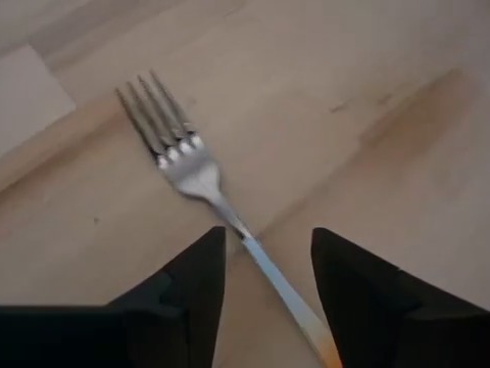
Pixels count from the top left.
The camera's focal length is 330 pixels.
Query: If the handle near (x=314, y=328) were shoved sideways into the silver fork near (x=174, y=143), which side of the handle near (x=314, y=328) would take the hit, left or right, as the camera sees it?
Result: left
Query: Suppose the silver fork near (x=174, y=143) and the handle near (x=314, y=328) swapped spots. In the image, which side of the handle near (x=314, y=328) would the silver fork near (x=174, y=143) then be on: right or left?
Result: right
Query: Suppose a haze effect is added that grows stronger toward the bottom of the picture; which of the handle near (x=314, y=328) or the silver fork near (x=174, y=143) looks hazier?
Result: the handle
